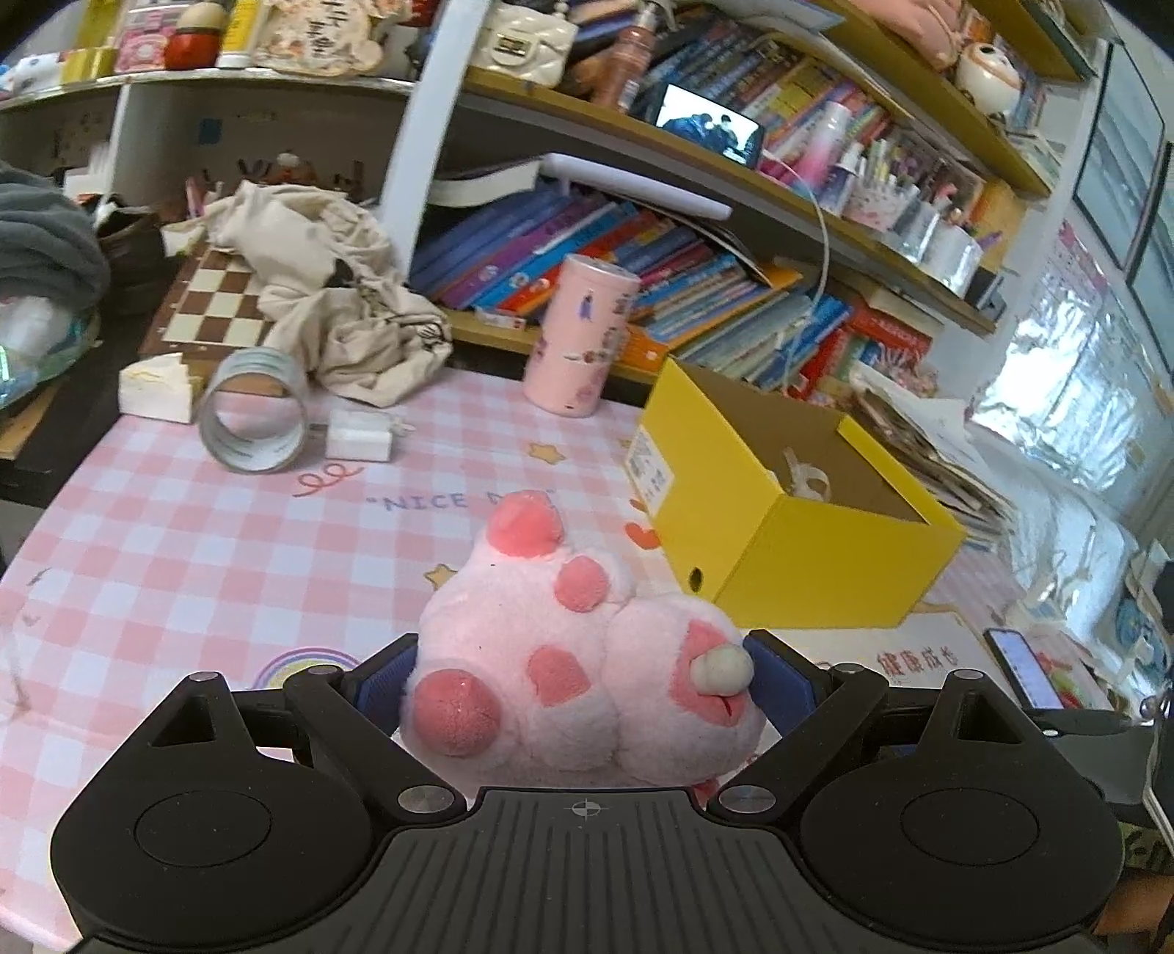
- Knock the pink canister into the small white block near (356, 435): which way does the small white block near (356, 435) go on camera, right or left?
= left
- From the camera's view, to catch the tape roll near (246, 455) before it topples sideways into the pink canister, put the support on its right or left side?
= right
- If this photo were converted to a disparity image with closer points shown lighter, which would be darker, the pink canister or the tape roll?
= the pink canister
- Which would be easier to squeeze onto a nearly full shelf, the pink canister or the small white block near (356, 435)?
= the small white block
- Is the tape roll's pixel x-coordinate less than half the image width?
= yes
